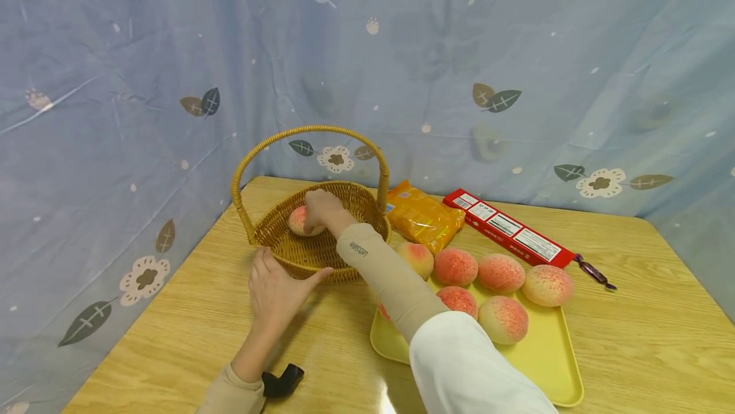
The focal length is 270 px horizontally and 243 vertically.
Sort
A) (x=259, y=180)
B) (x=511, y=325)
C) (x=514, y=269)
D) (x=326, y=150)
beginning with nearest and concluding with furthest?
(x=511, y=325) < (x=514, y=269) < (x=326, y=150) < (x=259, y=180)

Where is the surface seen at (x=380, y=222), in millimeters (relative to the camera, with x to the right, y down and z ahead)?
(28, 34, 538)

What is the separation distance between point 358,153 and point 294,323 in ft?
1.412

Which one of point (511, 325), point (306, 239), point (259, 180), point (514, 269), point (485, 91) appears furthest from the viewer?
point (259, 180)

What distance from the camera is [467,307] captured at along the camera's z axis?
39.9 centimetres

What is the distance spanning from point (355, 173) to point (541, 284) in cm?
47.9

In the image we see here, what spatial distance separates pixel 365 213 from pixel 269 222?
0.211 meters

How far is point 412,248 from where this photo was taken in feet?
1.567

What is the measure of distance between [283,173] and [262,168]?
59 millimetres

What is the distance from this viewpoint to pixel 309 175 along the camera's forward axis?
72.8 centimetres

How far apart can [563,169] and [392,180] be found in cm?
38.1

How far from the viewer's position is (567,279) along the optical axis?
0.431m

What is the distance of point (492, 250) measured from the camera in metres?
0.564

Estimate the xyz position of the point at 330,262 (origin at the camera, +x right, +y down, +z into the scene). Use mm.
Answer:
(-72, 121, 537)

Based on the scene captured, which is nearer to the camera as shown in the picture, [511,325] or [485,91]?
[511,325]

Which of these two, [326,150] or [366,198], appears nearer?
[366,198]

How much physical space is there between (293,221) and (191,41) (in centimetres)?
38.6

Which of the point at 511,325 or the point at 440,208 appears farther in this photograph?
the point at 440,208

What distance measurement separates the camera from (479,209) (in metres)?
0.605

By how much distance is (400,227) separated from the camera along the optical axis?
0.586 metres

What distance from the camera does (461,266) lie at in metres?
0.451

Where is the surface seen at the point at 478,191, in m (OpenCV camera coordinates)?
(0.283, -0.044, 0.676)

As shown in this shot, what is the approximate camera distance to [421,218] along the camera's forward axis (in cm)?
57.6
